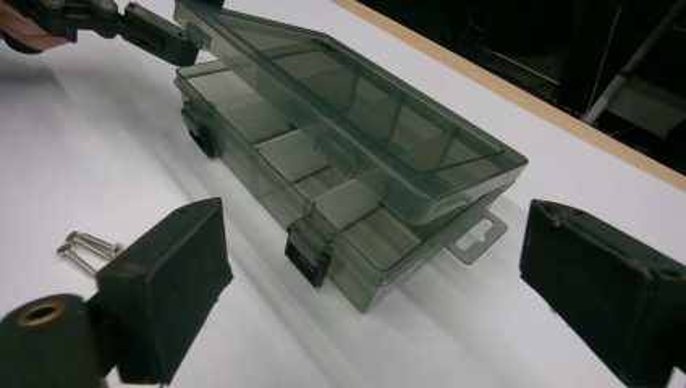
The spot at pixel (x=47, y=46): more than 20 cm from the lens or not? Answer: Yep.
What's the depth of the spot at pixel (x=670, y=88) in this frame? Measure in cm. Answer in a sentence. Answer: The spot at pixel (x=670, y=88) lies at roughly 126.6 cm from the camera.
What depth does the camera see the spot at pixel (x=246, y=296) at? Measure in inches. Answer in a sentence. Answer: The estimated depth of the spot at pixel (x=246, y=296) from the camera is 6.8 in.
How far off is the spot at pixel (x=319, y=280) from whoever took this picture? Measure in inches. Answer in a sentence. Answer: Measured from the camera, the spot at pixel (x=319, y=280) is 6.9 in away.
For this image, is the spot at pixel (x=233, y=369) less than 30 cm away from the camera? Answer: Yep.
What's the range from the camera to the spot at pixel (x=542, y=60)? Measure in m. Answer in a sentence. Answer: Relative to the camera, the spot at pixel (x=542, y=60) sits at a depth of 1.912 m.
